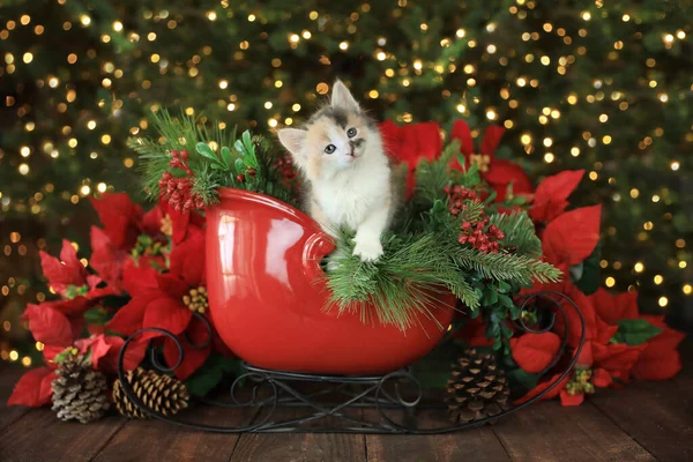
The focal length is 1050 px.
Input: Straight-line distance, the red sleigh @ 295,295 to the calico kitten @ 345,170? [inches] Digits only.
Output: 5.0
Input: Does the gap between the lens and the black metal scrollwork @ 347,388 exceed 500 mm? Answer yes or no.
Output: yes
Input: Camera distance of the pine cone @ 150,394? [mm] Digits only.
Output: 1061
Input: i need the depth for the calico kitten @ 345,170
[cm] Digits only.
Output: 98.6
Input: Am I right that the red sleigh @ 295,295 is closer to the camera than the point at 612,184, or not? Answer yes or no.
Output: yes
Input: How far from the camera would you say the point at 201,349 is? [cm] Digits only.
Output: 113.2
